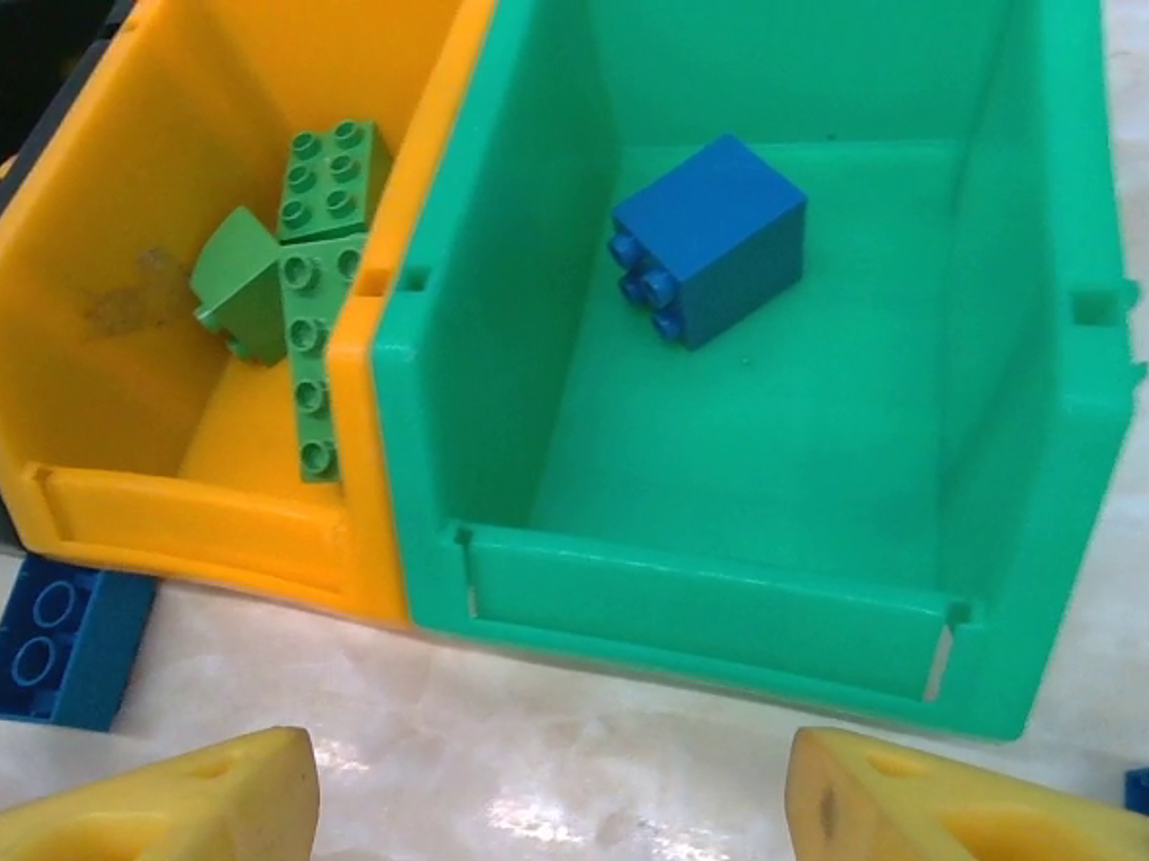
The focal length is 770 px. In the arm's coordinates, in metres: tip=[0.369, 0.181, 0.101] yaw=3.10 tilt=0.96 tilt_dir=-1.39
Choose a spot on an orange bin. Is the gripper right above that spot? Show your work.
Orange bin: at (178, 516)
Going straight down, the gripper lands at: (667, 812)
Error right in the image ≈ -0.109 m
Error up in the image ≈ 0.067 m
Image right, in the arm's axes = (cos(yaw), sin(yaw)) = (cos(3.10), sin(3.10)) = (-0.999, 0.042)
Image up, in the arm's axes = (-sin(yaw), cos(yaw)) = (-0.042, -0.999)
Move = error right · image right + error up · image up = -0.109 · (-0.999, 0.042) + 0.067 · (-0.042, -0.999) = (0.106, -0.072) m
New position = tip + move = (0.369, 0.181) + (0.106, -0.072) = (0.475, 0.109) m
Length of the move = √(0.106² + (-0.072)²) = 0.128 m
Lined up (within 0.02 m)? 0.128 ≥ 0.02, so no
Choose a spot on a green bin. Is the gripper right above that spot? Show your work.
Green bin: at (705, 606)
Going straight down, the gripper lands at: (667, 812)
Error right in the image ≈ 0.016 m
Error up in the image ≈ 0.034 m
Image right, in the arm's axes = (cos(yaw), sin(yaw)) = (cos(3.10), sin(3.10)) = (-0.999, 0.042)
Image up, in the arm's axes = (-sin(yaw), cos(yaw)) = (-0.042, -0.999)
Move = error right · image right + error up · image up = 0.016 · (-0.999, 0.042) + 0.034 · (-0.042, -0.999) = (-0.017, -0.033) m
New position = tip + move = (0.369, 0.181) + (-0.017, -0.033) = (0.352, 0.148) m
Length of the move = √((-0.017)² + (-0.033)²) = 0.037 m
Lined up (within 0.02 m)? 0.037 ≥ 0.02, so no
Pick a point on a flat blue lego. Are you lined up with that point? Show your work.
Flat blue lego: at (57, 641)
Going straight down, the gripper lands at: (667, 812)
Error right in the image ≈ -0.165 m
Error up in the image ≈ 0.045 m
Image right, in the arm's axes = (cos(yaw), sin(yaw)) = (cos(3.10), sin(3.10)) = (-0.999, 0.042)
Image up, in the arm's axes = (-sin(yaw), cos(yaw)) = (-0.042, -0.999)
Move = error right · image right + error up · image up = -0.165 · (-0.999, 0.042) + 0.045 · (-0.042, -0.999) = (0.163, -0.052) m
New position = tip + move = (0.369, 0.181) + (0.163, -0.052) = (0.532, 0.129) m
Length of the move = √(0.163² + (-0.052)²) = 0.171 m
Lined up (within 0.02 m)? 0.171 ≥ 0.02, so no
